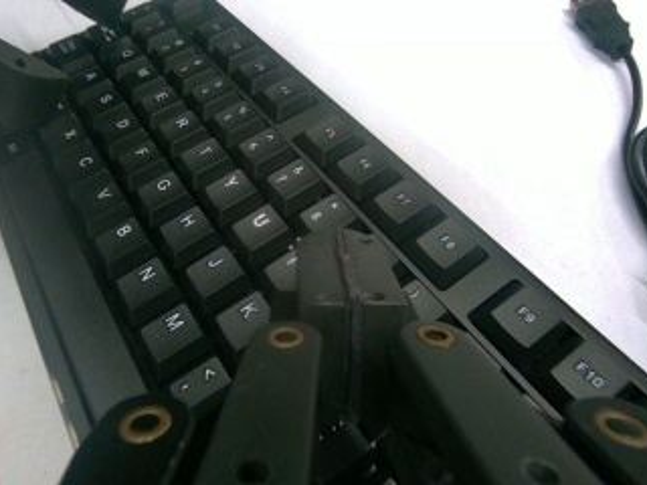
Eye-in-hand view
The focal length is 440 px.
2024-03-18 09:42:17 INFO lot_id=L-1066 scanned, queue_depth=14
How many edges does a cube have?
Twelve edges

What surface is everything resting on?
Things are resting on a plain white surface.

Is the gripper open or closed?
The gripper is closed, with its jaws pressed together.

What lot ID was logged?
The logged lot ID is L-1066.

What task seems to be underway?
Pressing keys on a keyboard

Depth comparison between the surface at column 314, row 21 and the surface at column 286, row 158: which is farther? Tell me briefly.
The surface at column 314, row 21, I'd say.

